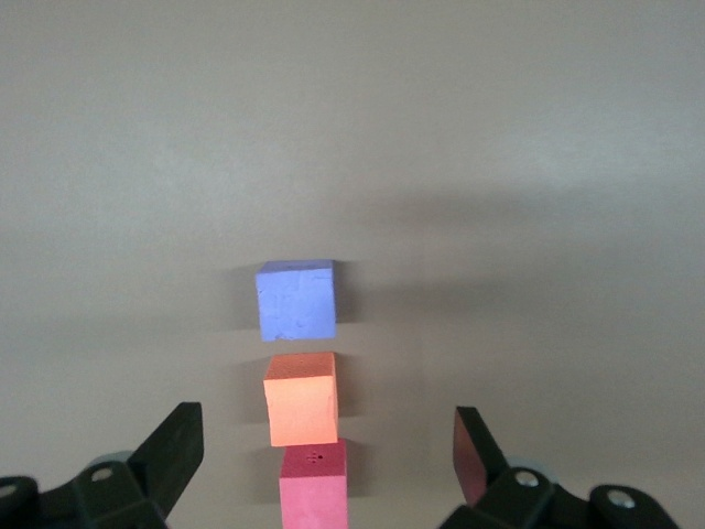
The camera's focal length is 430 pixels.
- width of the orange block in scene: 61 mm.
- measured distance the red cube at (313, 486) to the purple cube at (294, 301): 172 mm.
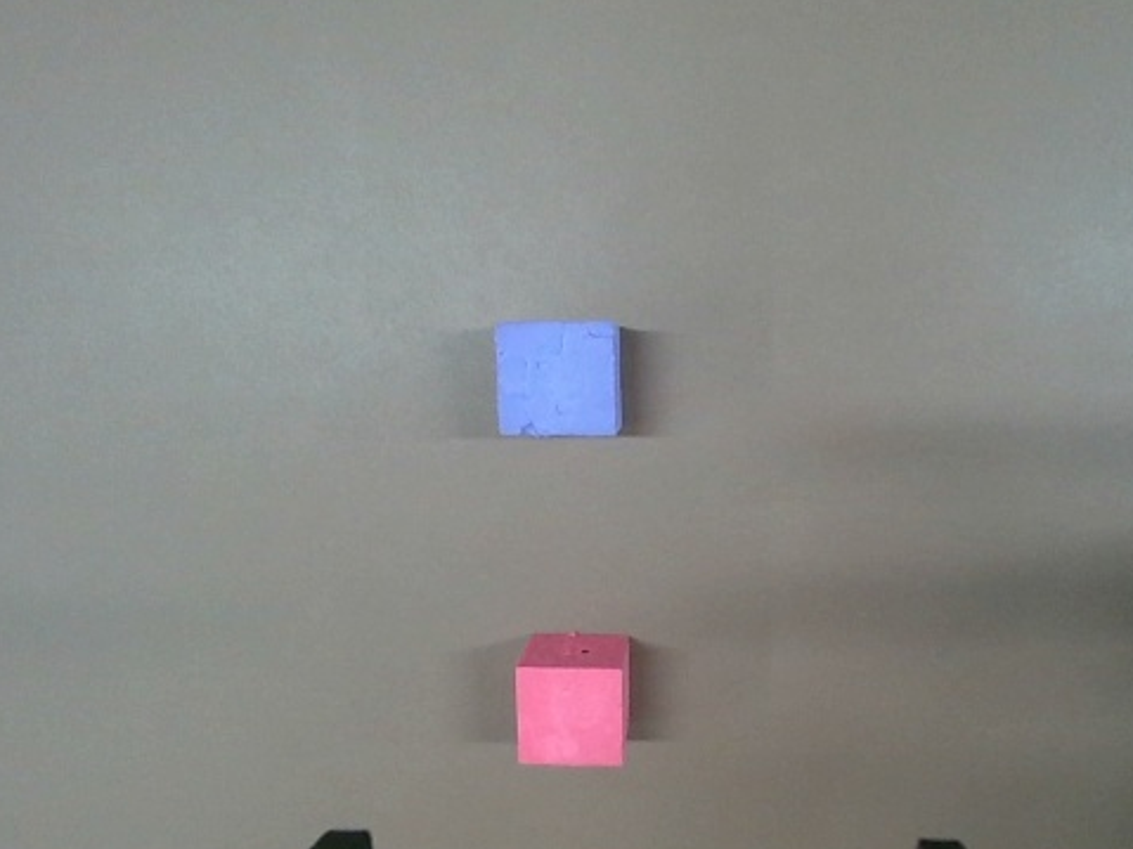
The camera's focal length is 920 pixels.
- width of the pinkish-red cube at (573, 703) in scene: 64 mm.
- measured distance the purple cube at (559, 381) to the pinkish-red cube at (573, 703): 178 mm.
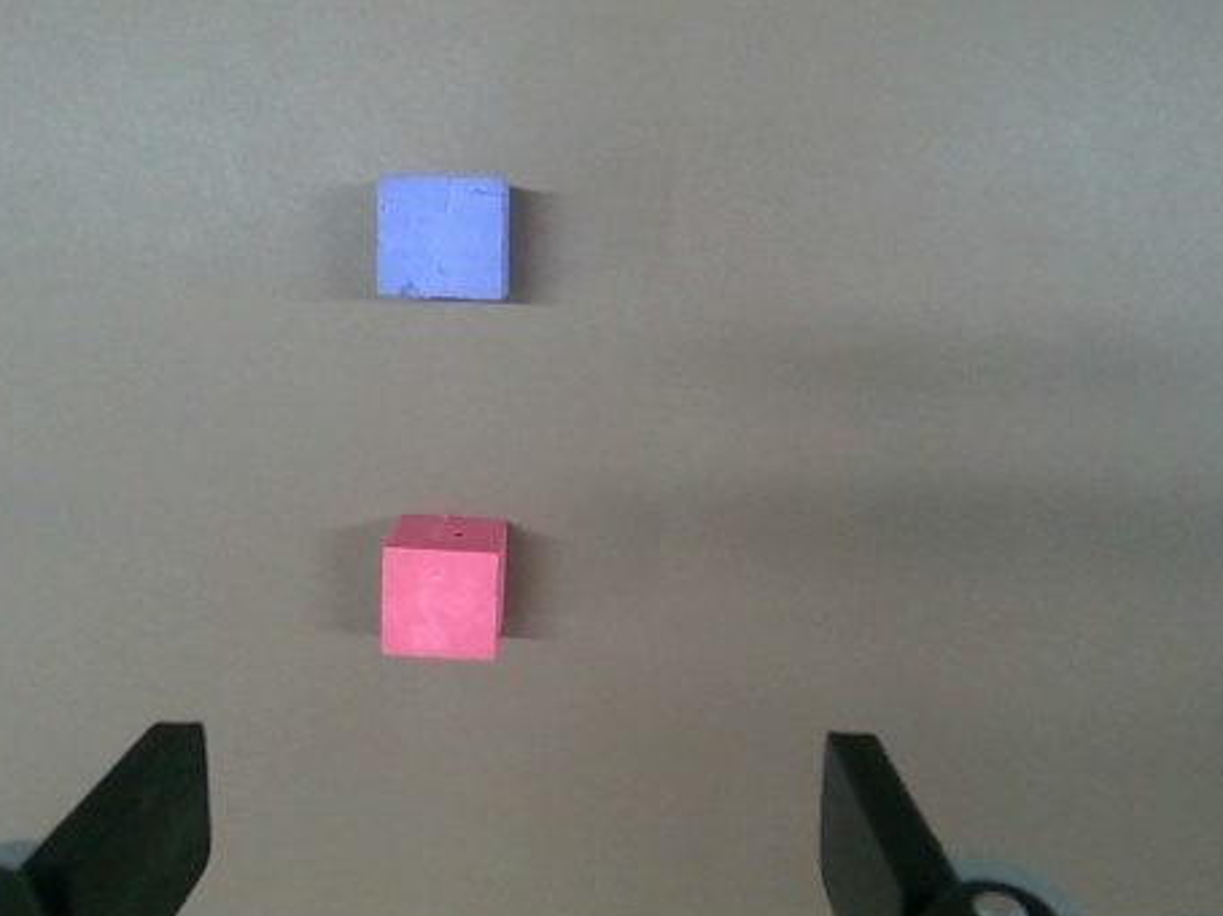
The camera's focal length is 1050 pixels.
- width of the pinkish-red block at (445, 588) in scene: 64 mm.
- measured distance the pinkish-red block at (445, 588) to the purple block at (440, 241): 177 mm.
